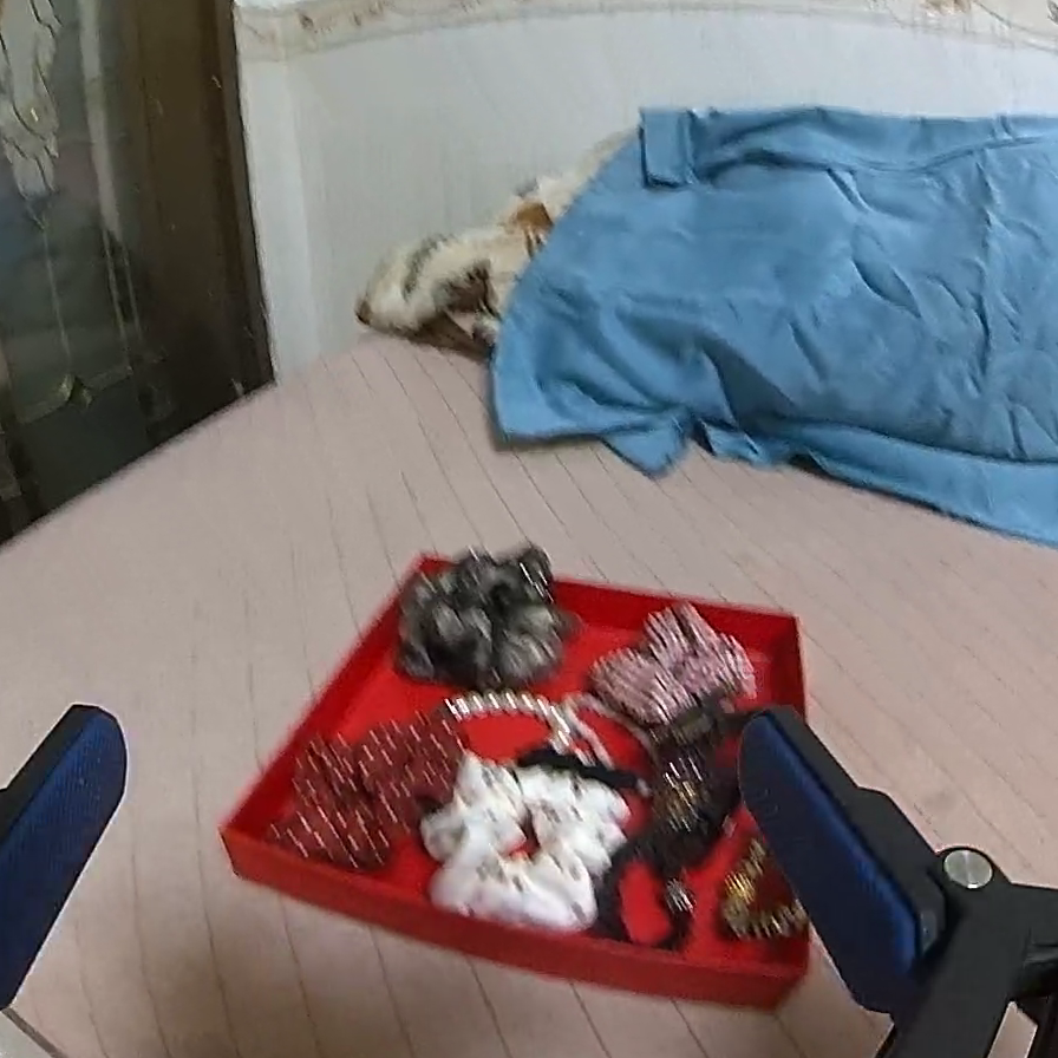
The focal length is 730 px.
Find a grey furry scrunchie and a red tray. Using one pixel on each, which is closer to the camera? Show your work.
Grey furry scrunchie: pixel (483, 619), depth ≈ 37.6 cm
Red tray: pixel (313, 872), depth ≈ 24.9 cm
Comparison: 24.9 < 37.6
Closer to the camera: red tray
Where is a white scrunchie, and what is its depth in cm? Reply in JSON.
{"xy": [524, 849], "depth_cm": 26.9}
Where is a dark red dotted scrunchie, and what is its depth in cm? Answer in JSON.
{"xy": [365, 791], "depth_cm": 28.9}
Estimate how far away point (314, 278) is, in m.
1.29
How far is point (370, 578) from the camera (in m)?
0.50
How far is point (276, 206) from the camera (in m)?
1.19
